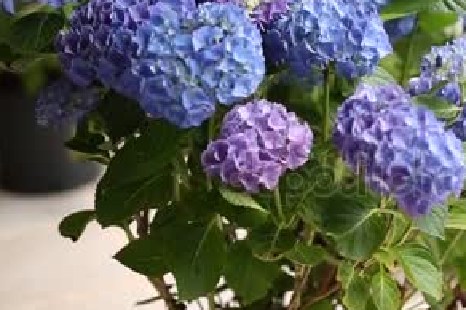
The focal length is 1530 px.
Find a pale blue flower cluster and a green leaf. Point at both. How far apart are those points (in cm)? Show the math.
Pale blue flower cluster: pixel (399, 149), depth ≈ 150.5 cm
Green leaf: pixel (138, 174), depth ≈ 160.2 cm
Offset across the image ≈ 27.4 cm
Depth offset = 160.2 − 150.5 = 9.7 cm
Total distance = √(offset across the image² + depth offset²) = √(27.4² + 9.7²) = 29.1 cm
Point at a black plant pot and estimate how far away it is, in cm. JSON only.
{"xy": [31, 147], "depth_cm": 295.7}
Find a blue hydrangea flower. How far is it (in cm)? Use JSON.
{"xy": [117, 31], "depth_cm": 155.4}
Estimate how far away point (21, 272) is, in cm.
265.8
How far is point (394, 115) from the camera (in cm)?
152.1
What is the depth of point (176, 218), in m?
1.654
